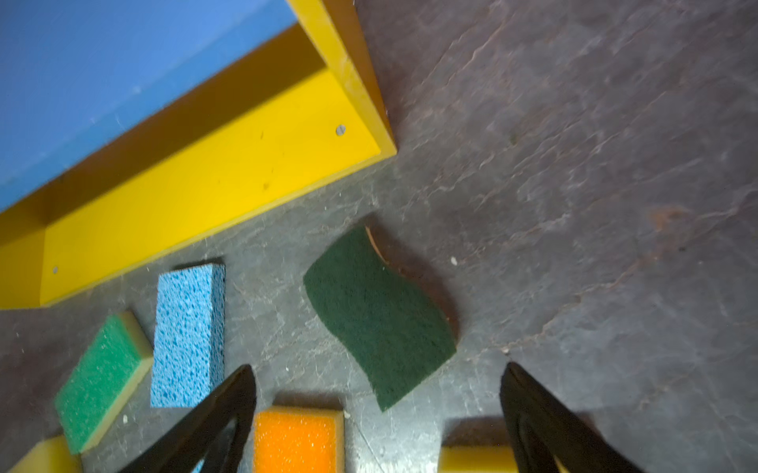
What's the distance from the claw tips to the dark-green sponge? Tell me briefly.
Answer:
The distance from the fingertips to the dark-green sponge is 10 centimeters.
